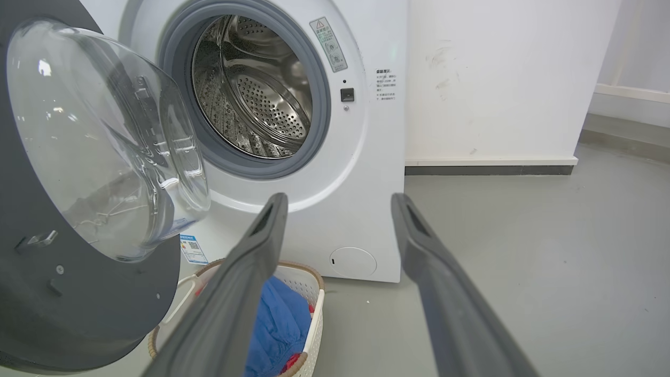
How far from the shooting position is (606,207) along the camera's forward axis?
820 millimetres

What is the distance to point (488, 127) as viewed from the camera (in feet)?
3.173

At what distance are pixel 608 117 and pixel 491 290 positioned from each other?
1.277m

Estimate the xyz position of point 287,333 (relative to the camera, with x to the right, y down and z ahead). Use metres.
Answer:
(-0.091, 0.275, 0.498)

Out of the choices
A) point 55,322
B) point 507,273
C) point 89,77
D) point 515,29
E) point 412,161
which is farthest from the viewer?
point 412,161

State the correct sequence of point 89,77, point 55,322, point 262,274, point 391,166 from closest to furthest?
1. point 262,274
2. point 55,322
3. point 89,77
4. point 391,166

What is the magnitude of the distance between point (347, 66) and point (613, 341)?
2.438 ft

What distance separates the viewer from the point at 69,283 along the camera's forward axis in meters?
0.200

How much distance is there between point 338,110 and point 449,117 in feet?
2.224

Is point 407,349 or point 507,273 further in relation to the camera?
point 507,273

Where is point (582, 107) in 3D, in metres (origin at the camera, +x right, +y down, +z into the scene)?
(0.848, -0.277, 0.869)

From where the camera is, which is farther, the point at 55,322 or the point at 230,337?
the point at 55,322

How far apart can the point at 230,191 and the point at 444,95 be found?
0.792 meters

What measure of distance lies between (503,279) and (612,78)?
47.75 inches

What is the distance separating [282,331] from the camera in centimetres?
50.4

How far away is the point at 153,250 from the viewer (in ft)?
0.998

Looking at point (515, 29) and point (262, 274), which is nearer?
point (262, 274)

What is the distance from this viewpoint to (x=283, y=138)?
933 mm

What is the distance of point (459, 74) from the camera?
895 millimetres

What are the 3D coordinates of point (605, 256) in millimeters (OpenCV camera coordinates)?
(716, 181, 666)

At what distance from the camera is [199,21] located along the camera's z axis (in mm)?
431

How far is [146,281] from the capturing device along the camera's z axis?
11.03 inches

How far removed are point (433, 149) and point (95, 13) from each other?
1036 mm
